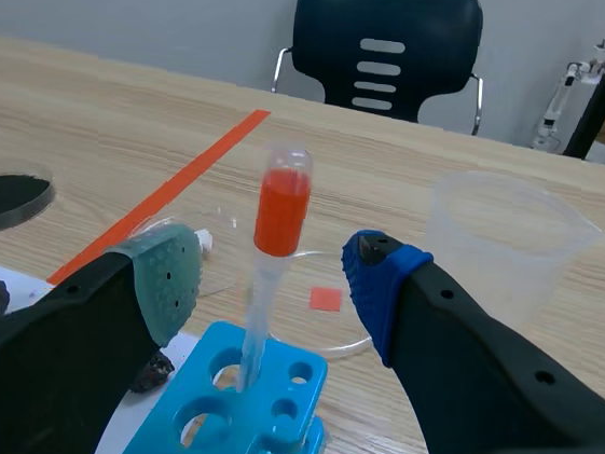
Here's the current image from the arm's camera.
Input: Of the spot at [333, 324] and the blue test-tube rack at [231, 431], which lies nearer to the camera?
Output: the blue test-tube rack at [231, 431]
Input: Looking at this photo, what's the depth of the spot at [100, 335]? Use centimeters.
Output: 7.4 cm
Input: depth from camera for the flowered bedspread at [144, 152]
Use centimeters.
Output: not visible
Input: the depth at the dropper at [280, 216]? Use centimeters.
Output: 10.6 cm
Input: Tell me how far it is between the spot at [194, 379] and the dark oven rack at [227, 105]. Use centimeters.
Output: not in the image
